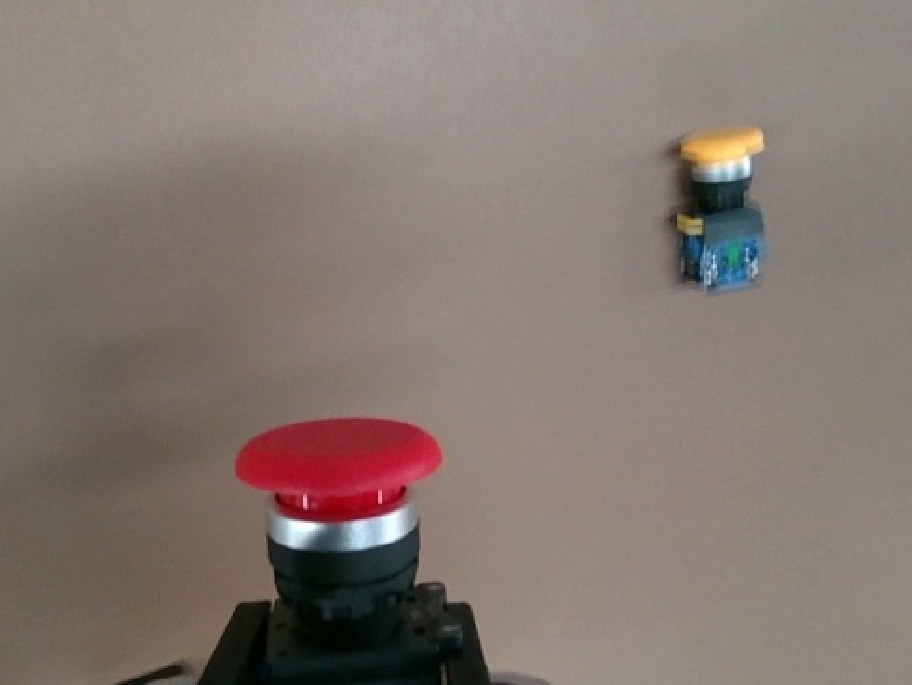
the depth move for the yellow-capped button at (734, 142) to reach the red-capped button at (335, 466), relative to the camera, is closer
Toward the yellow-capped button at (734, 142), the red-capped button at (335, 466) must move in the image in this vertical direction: up.
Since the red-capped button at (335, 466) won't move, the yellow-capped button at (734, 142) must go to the left in the image to meet it.
